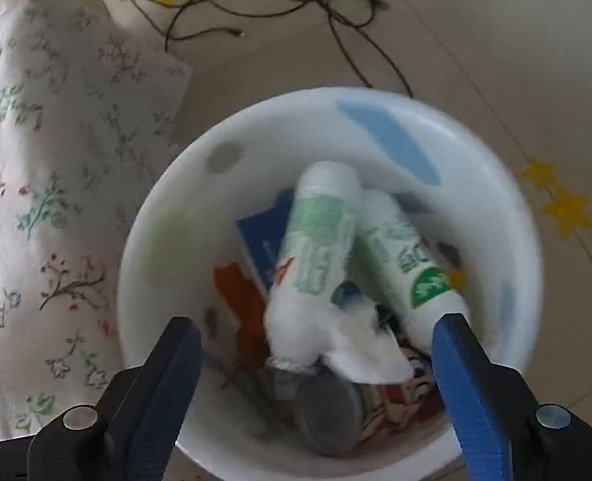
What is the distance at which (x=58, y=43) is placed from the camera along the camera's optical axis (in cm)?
24.6

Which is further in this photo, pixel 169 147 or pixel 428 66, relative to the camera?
pixel 428 66

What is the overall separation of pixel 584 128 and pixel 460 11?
22.0 centimetres

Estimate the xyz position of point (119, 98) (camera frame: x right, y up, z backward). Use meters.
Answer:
(-0.138, 0.107, -0.301)

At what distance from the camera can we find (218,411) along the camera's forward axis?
0.18 m

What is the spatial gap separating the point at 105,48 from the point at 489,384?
34.4 centimetres

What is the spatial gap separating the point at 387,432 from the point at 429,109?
14.5cm

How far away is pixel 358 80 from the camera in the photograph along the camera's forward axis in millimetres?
466

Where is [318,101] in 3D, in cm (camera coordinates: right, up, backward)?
(1.0, 6.2, -18.7)

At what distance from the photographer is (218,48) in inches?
20.29

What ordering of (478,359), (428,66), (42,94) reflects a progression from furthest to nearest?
1. (428,66)
2. (42,94)
3. (478,359)

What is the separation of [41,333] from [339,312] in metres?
0.14

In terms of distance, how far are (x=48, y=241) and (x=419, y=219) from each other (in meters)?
0.19

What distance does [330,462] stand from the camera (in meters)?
0.17

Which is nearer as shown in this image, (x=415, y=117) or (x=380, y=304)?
(x=415, y=117)

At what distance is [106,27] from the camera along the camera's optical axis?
12.12 inches

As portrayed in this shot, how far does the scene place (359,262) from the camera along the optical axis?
0.23 meters

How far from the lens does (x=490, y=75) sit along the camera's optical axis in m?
0.44

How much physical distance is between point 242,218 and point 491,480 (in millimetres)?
185

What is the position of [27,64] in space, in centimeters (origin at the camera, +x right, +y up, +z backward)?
(-17.4, 10.7, -22.0)

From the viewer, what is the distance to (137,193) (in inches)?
10.17

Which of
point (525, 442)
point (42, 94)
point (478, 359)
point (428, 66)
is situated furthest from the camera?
point (428, 66)
